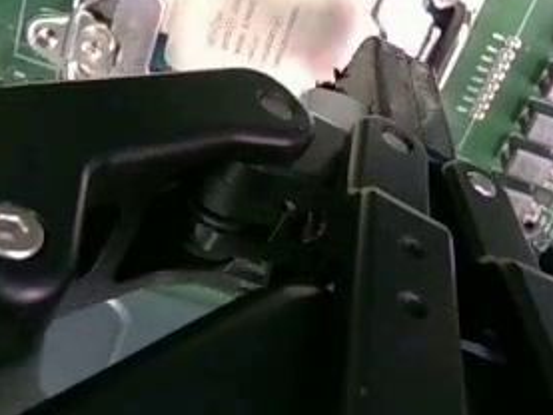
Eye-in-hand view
Input: Is the spot at pixel <262, 394> or is the spot at pixel <386, 8> the farther one from the camera?
Output: the spot at pixel <386, 8>
Input: Is the cpu at <262, 4> less than 300 mm from the camera? Yes or no?
Output: yes
Input: distance the spot at pixel <262, 394> and the cpu at <262, 4>
Output: ~109 mm
Input: Need to know how much deeper the spot at pixel <520, 94> is than the spot at pixel <402, 386>.
Output: ~107 mm
